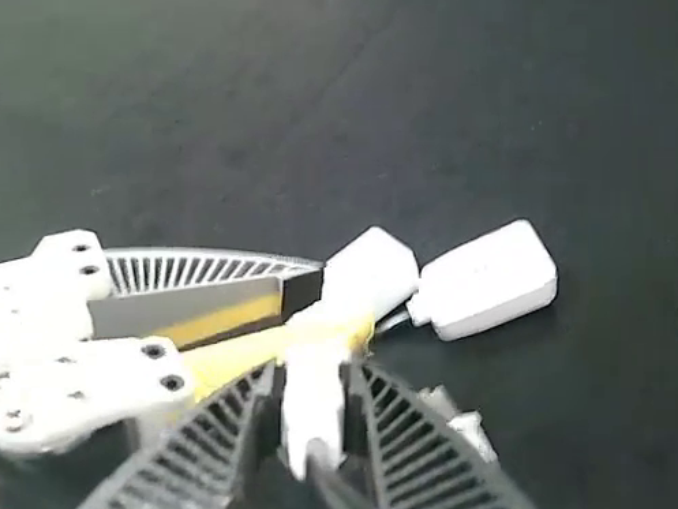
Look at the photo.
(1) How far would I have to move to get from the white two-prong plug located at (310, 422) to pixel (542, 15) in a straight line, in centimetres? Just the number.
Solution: 30.3
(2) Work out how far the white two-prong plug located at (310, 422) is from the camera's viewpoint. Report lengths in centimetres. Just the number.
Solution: 11.1
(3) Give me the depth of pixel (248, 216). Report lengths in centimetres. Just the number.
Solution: 31.3
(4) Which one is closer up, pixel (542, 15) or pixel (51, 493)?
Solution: pixel (51, 493)
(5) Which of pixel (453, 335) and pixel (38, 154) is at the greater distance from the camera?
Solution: pixel (38, 154)
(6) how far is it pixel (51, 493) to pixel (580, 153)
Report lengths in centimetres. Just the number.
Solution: 25.4
